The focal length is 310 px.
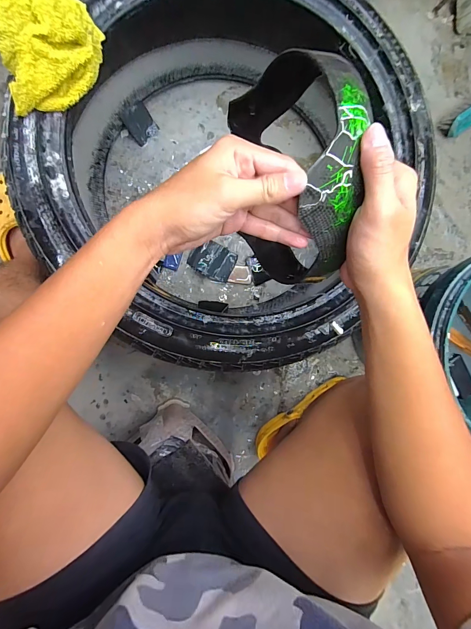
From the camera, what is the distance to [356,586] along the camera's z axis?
32.8 cm

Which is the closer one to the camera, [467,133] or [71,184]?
[71,184]

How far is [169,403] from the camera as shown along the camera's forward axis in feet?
2.31

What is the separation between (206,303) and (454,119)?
0.75 metres

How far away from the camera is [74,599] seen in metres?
0.31

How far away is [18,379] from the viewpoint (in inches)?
7.51

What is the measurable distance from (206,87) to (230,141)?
605mm

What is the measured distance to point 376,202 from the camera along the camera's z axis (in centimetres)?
20.3

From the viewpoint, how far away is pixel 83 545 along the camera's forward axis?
0.31 m

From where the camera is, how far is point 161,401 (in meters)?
0.71

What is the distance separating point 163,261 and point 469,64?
3.141 ft

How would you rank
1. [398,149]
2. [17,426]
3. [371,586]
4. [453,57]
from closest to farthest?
[17,426] → [371,586] → [398,149] → [453,57]

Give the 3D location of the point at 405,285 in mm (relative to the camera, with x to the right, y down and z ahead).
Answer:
(127, -23, 230)

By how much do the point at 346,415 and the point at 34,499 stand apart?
0.973 feet

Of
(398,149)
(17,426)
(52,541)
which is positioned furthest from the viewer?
(398,149)

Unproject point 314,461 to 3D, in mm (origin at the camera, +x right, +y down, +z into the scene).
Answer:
(89, 162, 362)

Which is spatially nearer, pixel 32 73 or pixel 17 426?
pixel 17 426

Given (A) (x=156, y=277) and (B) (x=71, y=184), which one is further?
(A) (x=156, y=277)

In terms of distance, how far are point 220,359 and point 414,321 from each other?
0.949 feet

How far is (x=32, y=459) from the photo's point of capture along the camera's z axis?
269 millimetres

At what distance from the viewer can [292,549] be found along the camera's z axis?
1.164 ft

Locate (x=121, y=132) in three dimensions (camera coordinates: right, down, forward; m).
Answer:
(-0.247, -0.398, 0.659)

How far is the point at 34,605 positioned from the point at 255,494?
23.0cm
